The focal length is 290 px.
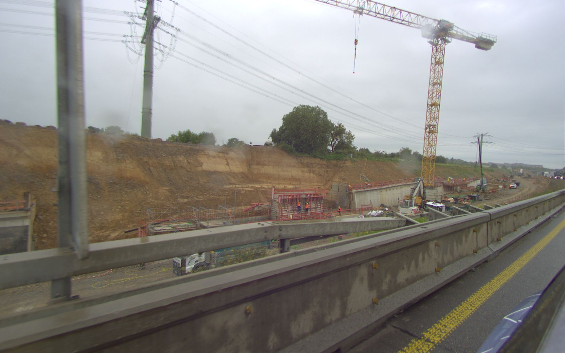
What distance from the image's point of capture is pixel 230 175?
6525 centimetres

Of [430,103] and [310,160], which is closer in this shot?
[430,103]

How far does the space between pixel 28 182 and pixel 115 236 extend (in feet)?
41.8

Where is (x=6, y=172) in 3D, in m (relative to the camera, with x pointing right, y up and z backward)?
(-31.97, 0.11, -34.31)

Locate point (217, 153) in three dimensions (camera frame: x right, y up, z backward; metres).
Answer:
(-14.39, 4.34, -68.99)

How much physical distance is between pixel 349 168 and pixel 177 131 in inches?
1784

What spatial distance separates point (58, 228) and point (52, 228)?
1.89 ft

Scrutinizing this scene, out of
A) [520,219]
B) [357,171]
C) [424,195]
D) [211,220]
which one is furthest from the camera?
[357,171]

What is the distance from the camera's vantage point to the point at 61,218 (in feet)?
122

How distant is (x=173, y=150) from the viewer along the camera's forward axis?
6287cm

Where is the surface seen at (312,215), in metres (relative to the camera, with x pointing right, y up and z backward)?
(5.71, -6.93, -49.98)

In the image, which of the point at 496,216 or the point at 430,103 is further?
the point at 430,103

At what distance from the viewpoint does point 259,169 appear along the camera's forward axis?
74375 mm

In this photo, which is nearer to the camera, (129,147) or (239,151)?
(129,147)

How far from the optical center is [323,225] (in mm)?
43635

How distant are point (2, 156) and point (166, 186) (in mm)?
22098

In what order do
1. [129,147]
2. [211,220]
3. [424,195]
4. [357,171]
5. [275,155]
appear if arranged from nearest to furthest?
[211,220]
[424,195]
[129,147]
[357,171]
[275,155]

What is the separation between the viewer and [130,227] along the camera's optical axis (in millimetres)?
40088

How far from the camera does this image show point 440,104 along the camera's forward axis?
55.6 metres

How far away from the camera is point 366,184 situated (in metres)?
65.2

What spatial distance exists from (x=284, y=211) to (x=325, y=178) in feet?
97.9

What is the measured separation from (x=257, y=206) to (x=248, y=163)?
25.9 m

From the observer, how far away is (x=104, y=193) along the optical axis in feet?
145
